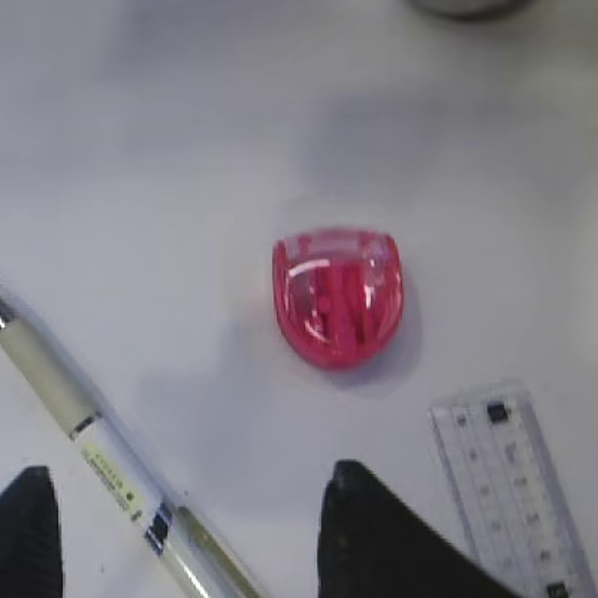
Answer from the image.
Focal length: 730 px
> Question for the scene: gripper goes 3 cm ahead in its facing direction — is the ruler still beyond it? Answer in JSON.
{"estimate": true}
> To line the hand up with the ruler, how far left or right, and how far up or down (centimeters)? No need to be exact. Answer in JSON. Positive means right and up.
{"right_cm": 10, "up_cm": -7}
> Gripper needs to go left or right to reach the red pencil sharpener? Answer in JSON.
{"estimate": "right"}
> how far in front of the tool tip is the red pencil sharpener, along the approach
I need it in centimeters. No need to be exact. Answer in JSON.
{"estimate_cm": 10}
